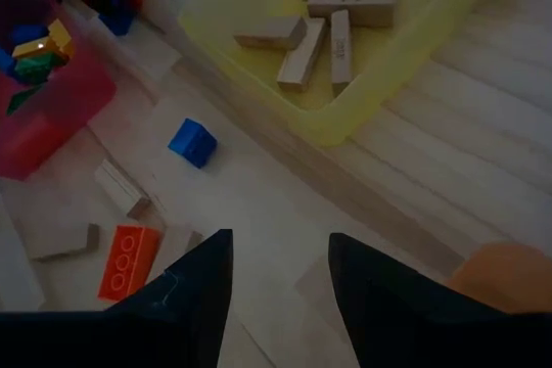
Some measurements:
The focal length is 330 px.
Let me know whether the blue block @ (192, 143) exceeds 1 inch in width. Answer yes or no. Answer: yes
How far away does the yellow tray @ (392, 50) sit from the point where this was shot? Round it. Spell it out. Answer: nine inches
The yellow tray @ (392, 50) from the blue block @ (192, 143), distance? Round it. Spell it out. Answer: seven inches
